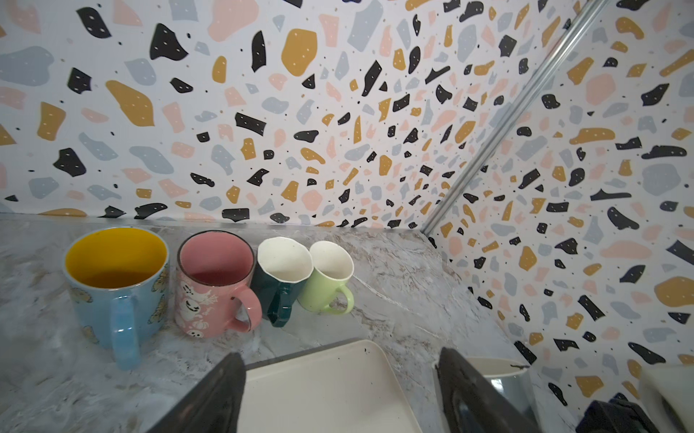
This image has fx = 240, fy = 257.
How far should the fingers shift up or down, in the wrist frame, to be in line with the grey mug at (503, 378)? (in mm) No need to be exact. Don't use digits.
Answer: down by ninety-two millimetres
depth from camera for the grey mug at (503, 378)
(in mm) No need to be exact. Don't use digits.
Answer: one hundred eighty-six millimetres
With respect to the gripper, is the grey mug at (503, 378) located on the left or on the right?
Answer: right
